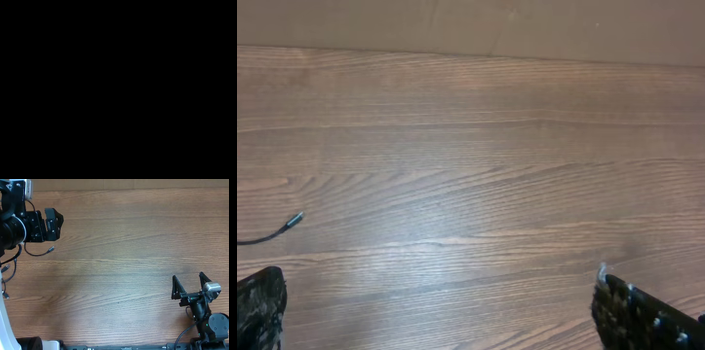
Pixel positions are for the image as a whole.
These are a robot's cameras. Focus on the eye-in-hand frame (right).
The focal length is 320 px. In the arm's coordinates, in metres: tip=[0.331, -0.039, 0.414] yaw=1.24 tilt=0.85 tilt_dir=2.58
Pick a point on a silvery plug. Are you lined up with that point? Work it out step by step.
Silvery plug: at (294, 221)
Where the gripper would land if lowered vertically: (373, 292)
Error right in the image ≈ -0.126 m
Error up in the image ≈ 0.100 m
Image right, in the arm's axes = (cos(yaw), sin(yaw)) = (cos(1.24), sin(1.24)) = (0.325, 0.946)
Image up, in the arm's axes = (-sin(yaw), cos(yaw)) = (-0.946, 0.325)
Move = error right × image right + error up × image up = -0.126 × (0.325, 0.946) + 0.100 × (-0.946, 0.325) = (-0.136, -0.087) m
New position = tip + move = (0.331, -0.039) + (-0.136, -0.087) = (0.195, -0.126) m
Length of the move = √((-0.136)² + (-0.087)²) = 0.161 m
Lined up (within 0.02 m)? 0.161 ≥ 0.02, so no
